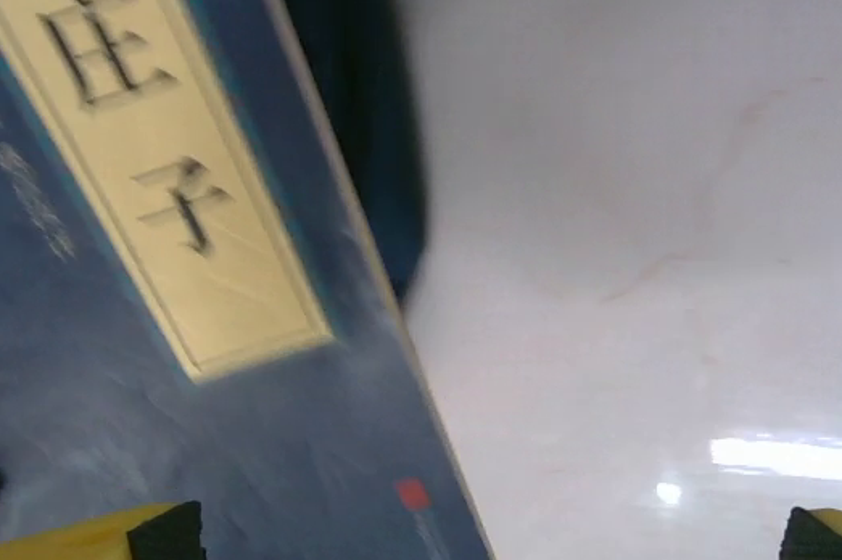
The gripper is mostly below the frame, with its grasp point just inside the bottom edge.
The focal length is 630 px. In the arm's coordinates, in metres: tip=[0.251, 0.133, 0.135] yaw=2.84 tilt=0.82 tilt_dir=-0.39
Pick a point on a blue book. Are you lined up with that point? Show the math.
Blue book: pixel (187, 332)
Where the gripper would land if it went straight down: (822, 315)
Offset right in the image ≈ -0.069 m
Offset up in the image ≈ 0.015 m (measured parallel to the ground, though from here the point appears below the landing spot)
Image right, in the arm's axes = (cos(yaw), sin(yaw)) = (cos(2.84), sin(2.84)) = (-0.955, 0.297)
Image up, in the arm's axes = (-sin(yaw), cos(yaw)) = (-0.297, -0.955)
Move = offset right × image right + offset up × image up = -0.069 × (-0.955, 0.297) + 0.015 × (-0.297, -0.955) = (0.061, -0.035) m
Target = tip + move = (0.251, 0.133) + (0.061, -0.035) = (0.312, 0.098) m
Distance to move = √(0.061² + (-0.035)²) = 0.070 m
Lined up (within 0.02 m)? 0.070 ≥ 0.02, so no
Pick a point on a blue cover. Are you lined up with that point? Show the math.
Blue cover: pixel (342, 533)
Where the gripper would land if it went straight down: (822, 315)
Offset right in the image ≈ -0.050 m
Offset up in the image ≈ -0.034 m
Image right, in the arm's axes = (cos(yaw), sin(yaw)) = (cos(2.84), sin(2.84)) = (-0.955, 0.297)
Image up, in the arm's axes = (-sin(yaw), cos(yaw)) = (-0.297, -0.955)
Move = offset right × image right + offset up × image up = -0.050 × (-0.955, 0.297) + (-0.034) × (-0.297, -0.955) = (0.058, 0.018) m
Target = tip + move = (0.251, 0.133) + (0.058, 0.018) = (0.309, 0.151) m
Distance to move = √(0.058² + 0.018²) = 0.061 m
Lined up (within 0.02 m)? 0.061 ≥ 0.02, so no
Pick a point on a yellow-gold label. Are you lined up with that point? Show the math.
Yellow-gold label: pixel (79, 2)
Where the gripper would land if it went straight down: (822, 315)
Offset right in the image ≈ -0.076 m
Offset up in the image ≈ 0.075 m
Image right, in the arm's axes = (cos(yaw), sin(yaw)) = (cos(2.84), sin(2.84)) = (-0.955, 0.297)
Image up, in the arm's axes = (-sin(yaw), cos(yaw)) = (-0.297, -0.955)
Move = offset right × image right + offset up × image up = -0.076 × (-0.955, 0.297) + 0.075 × (-0.297, -0.955) = (0.050, -0.094) m
Target = tip + move = (0.251, 0.133) + (0.050, -0.094) = (0.301, 0.039) m
Distance to move = √(0.050² + (-0.094)²) = 0.106 m
Lined up (within 0.02 m)? 0.106 ≥ 0.02, so no
